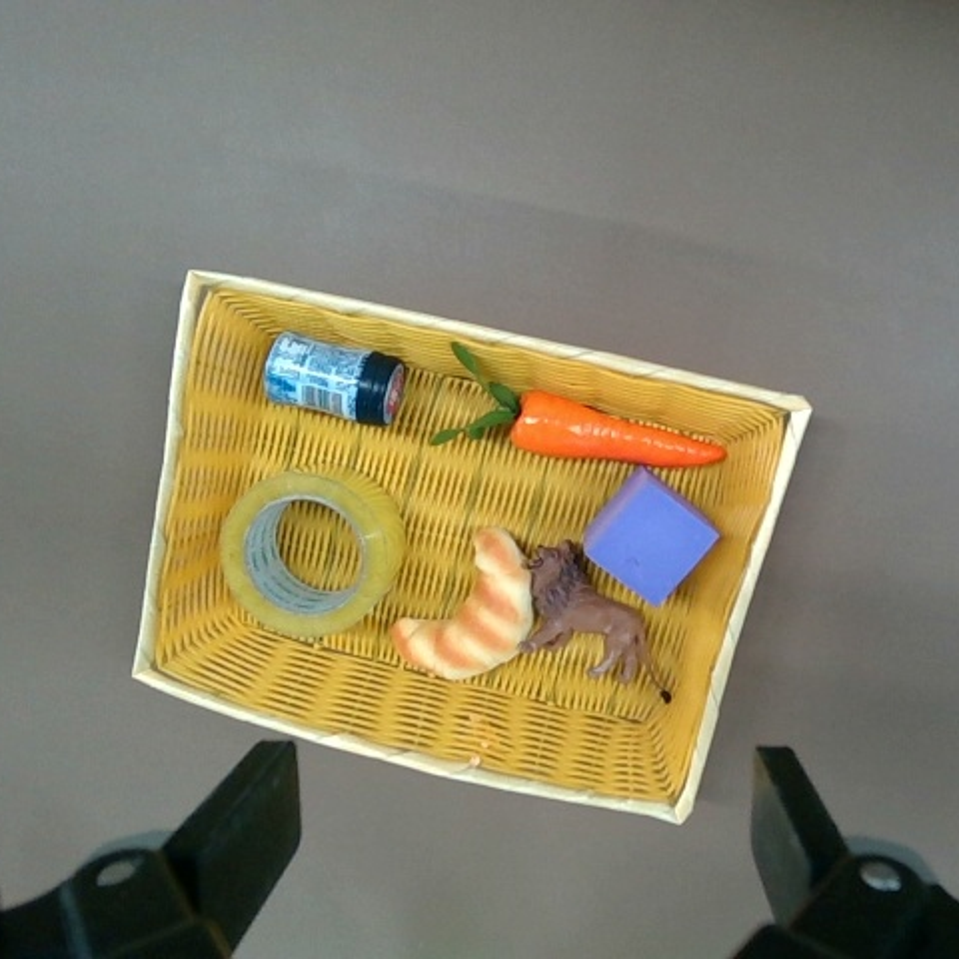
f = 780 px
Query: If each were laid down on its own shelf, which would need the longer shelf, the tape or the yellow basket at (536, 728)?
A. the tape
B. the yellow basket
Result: B
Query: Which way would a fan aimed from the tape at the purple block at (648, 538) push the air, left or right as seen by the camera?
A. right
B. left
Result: A
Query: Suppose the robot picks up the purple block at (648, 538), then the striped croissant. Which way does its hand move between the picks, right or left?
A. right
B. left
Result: B
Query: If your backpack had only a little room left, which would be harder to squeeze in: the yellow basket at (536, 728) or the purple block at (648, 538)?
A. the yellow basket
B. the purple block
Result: A
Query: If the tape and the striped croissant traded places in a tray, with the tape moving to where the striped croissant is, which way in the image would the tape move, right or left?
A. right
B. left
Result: A
